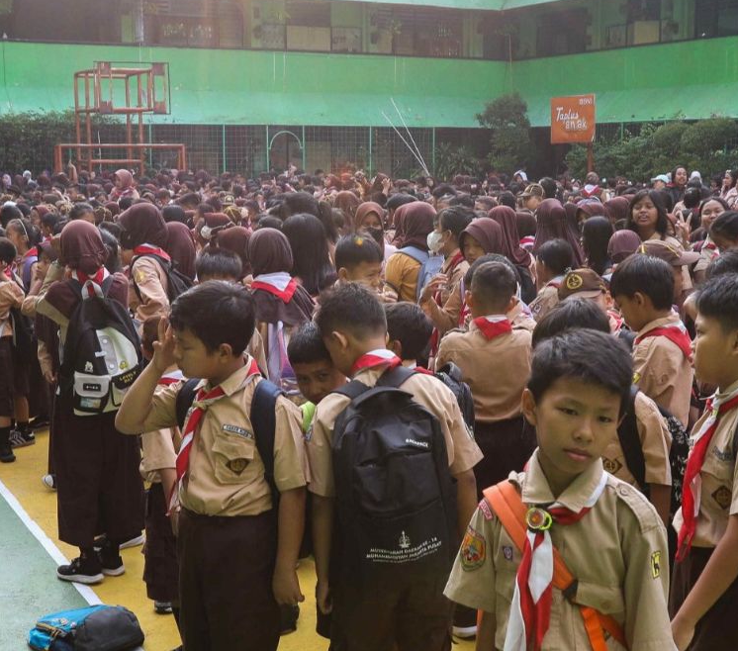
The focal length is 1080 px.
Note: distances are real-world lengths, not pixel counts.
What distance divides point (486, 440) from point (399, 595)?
59.7 inches

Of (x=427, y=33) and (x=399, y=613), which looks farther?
(x=427, y=33)

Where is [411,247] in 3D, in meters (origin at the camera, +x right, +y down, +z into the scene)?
(0.25, -0.46, 6.52)

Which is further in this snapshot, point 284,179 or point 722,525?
point 284,179

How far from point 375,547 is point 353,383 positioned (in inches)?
19.8

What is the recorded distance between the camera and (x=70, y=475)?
5.36 metres

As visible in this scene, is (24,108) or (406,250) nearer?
(406,250)

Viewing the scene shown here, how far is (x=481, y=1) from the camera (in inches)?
1256

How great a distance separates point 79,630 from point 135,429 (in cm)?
153

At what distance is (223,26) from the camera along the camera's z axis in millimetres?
30063

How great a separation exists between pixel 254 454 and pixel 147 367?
0.44 m

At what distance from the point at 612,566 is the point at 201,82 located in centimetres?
2781

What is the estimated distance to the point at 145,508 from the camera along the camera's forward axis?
18.8 ft

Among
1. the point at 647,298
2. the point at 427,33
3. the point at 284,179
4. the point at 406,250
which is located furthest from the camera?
the point at 427,33

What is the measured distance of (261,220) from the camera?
23.7ft

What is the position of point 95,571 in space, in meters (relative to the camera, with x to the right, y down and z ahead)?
(-1.42, 1.27, 5.56)

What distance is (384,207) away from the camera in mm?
12712

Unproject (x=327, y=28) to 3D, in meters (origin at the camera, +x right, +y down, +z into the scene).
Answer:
(-1.16, -8.44, 31.46)

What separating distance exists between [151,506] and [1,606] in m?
1.01

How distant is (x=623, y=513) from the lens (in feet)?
7.44

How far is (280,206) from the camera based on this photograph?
7.55 m

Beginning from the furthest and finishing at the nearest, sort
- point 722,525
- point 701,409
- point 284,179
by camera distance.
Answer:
point 284,179 > point 701,409 > point 722,525

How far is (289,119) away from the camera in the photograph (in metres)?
29.3
